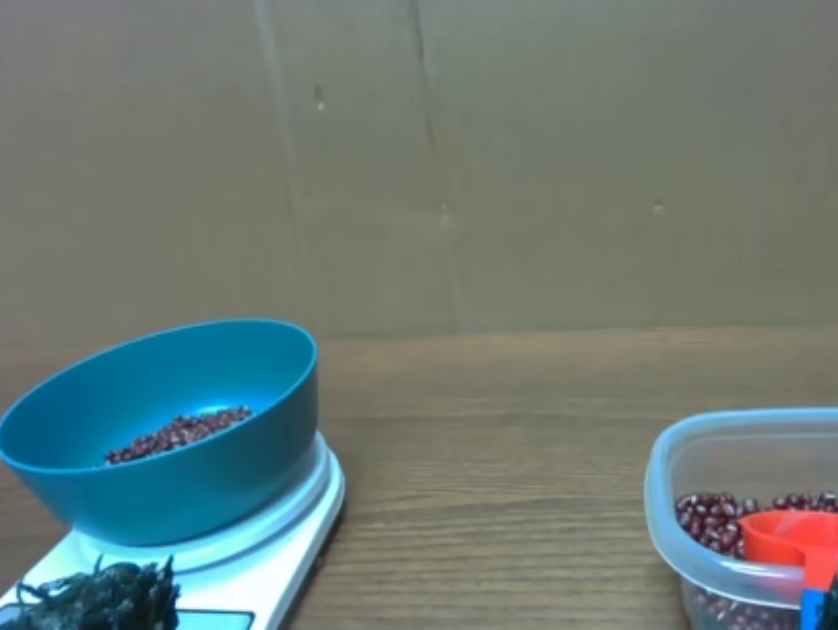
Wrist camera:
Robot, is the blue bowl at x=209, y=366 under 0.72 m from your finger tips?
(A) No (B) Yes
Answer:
(B)
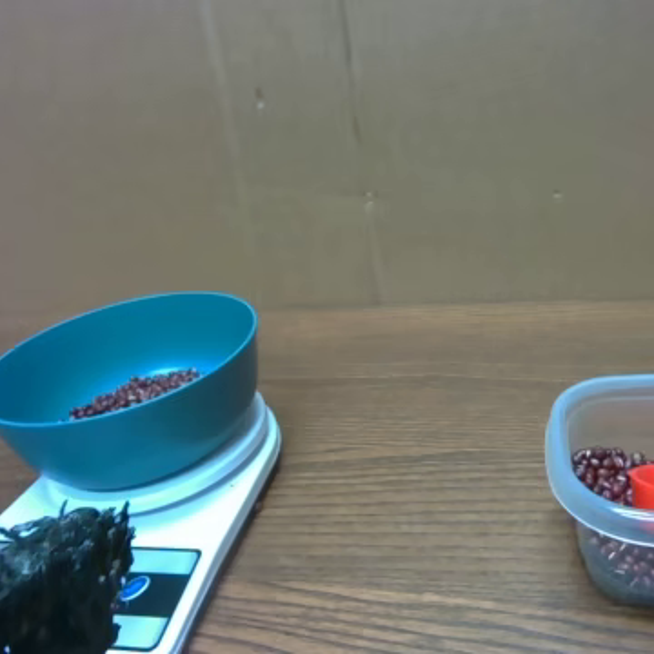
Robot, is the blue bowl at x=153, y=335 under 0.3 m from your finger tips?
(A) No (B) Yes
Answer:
(A)
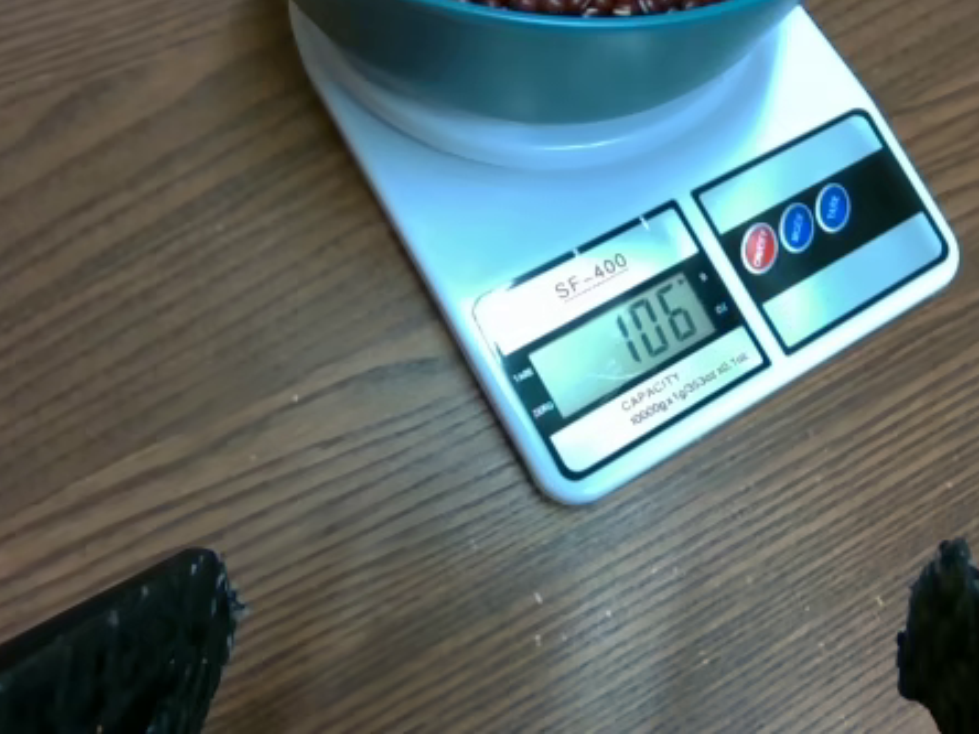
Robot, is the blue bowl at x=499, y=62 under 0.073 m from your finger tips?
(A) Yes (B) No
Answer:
(B)
